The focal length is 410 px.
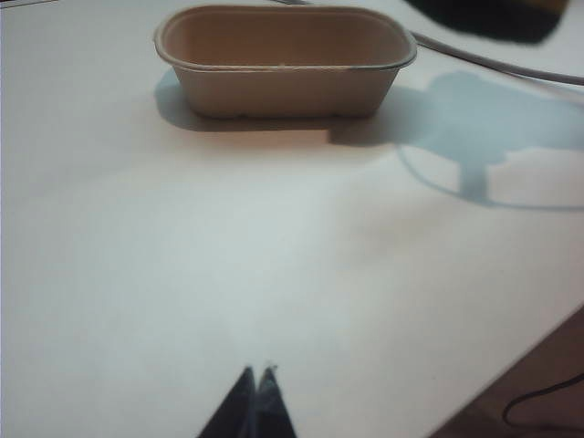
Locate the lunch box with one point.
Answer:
(285, 61)

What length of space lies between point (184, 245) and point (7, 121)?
18.1 centimetres

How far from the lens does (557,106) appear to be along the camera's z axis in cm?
34.3

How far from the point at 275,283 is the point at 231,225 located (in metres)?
0.047

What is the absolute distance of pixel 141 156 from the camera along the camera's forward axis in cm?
27.6

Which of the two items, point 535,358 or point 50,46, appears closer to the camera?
point 535,358

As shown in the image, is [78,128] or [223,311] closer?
[223,311]

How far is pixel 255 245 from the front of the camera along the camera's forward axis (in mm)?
228

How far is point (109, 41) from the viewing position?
383 millimetres

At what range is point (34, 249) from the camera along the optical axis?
0.219m

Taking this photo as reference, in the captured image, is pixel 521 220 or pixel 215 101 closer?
pixel 521 220

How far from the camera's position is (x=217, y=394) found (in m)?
0.173

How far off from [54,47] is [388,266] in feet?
1.161

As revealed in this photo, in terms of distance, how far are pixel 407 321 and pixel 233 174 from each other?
14.0 cm

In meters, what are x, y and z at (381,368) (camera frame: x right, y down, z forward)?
(0.036, 0.065, 0.183)

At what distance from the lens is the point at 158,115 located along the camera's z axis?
1.013ft

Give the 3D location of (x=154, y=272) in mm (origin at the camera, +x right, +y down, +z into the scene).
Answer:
(-75, 27, 213)

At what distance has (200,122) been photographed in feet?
1.002
